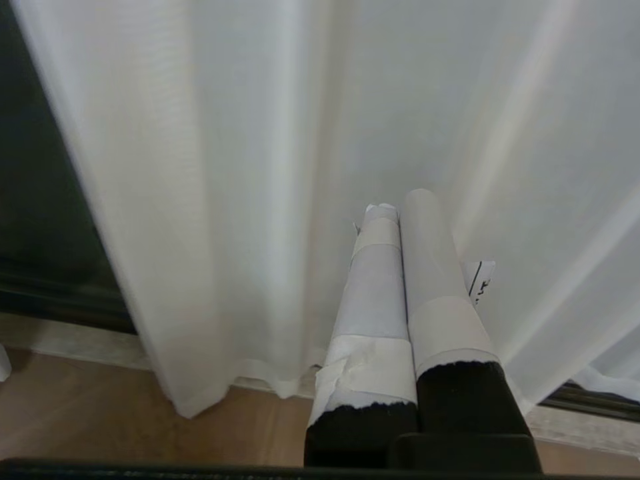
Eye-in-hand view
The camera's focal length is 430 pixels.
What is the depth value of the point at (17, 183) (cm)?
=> 83.0
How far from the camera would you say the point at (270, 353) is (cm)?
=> 88.8
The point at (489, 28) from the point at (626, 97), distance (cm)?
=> 18.0
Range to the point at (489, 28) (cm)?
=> 41.8
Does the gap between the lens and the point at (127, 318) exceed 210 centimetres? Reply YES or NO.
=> NO
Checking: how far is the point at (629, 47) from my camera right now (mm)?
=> 415
